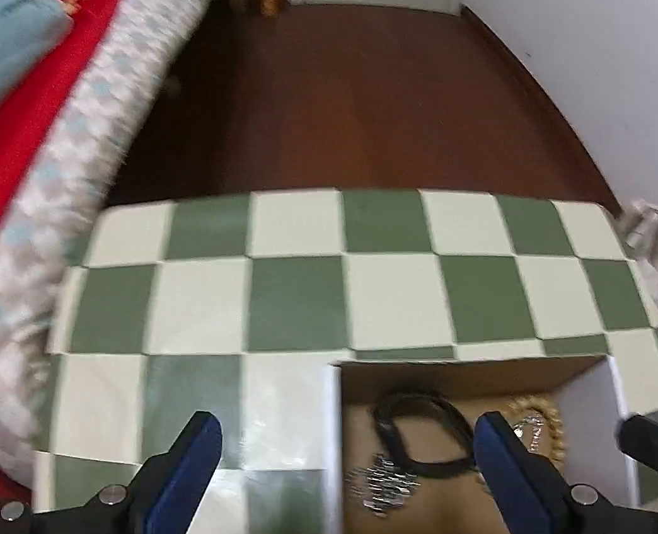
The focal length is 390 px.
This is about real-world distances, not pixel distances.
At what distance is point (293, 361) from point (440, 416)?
106 mm

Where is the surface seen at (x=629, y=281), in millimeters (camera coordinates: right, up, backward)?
(305, -5, -306)

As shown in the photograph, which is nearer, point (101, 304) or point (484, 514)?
point (484, 514)

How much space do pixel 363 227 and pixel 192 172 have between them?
0.796 meters

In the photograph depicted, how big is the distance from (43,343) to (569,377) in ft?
1.401

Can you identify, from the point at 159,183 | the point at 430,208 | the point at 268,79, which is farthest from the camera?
the point at 268,79

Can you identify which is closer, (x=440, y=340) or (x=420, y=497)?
(x=420, y=497)

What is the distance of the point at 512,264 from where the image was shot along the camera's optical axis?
1.005 ft

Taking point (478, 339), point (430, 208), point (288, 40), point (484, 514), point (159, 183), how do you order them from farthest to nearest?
point (288, 40) > point (159, 183) > point (430, 208) > point (478, 339) > point (484, 514)

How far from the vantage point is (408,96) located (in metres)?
1.217

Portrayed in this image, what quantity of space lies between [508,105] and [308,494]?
57.98 inches

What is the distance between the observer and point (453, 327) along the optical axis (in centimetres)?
27.3

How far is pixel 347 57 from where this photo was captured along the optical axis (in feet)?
4.450

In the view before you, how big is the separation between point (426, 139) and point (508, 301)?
912 mm

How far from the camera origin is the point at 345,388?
0.695 ft

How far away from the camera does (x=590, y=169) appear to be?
39.69 inches

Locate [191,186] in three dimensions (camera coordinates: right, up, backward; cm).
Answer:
(-35.4, 21.4, -94.6)

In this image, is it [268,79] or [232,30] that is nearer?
[268,79]

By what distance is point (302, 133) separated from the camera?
3.514 ft

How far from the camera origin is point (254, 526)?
0.194 m

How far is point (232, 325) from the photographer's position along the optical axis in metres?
0.268

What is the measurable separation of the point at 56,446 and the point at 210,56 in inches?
60.74

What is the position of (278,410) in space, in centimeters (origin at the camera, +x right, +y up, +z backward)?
(-3.3, -9.2, -23.6)
